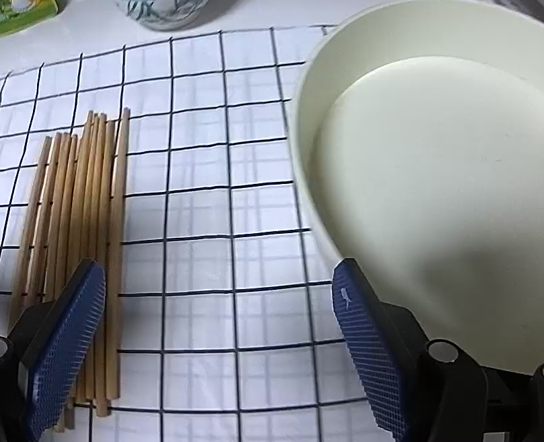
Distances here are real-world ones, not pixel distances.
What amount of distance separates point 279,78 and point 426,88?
125 millimetres

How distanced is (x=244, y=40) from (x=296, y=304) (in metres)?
0.231

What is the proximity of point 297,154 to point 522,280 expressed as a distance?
0.552 feet

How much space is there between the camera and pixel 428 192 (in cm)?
26.1

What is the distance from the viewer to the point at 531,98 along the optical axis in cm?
29.6

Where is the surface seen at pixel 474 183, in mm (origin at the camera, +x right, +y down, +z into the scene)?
(142, -22, 263)

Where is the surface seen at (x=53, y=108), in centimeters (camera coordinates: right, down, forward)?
(-20.3, -10.2, 33.7)

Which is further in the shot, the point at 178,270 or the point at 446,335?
the point at 178,270

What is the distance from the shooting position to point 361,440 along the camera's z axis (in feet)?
0.714

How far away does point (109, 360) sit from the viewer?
23.9 cm

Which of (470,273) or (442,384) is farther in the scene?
(470,273)

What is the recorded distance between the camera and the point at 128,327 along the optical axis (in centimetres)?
25.3

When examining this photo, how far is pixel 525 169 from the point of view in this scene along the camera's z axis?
0.266 meters

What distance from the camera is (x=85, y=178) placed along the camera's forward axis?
0.300 m

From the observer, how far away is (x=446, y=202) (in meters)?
0.258

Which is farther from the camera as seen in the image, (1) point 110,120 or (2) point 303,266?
(1) point 110,120

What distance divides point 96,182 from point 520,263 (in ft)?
1.015

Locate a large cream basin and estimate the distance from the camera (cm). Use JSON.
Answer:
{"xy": [472, 184], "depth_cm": 26.3}
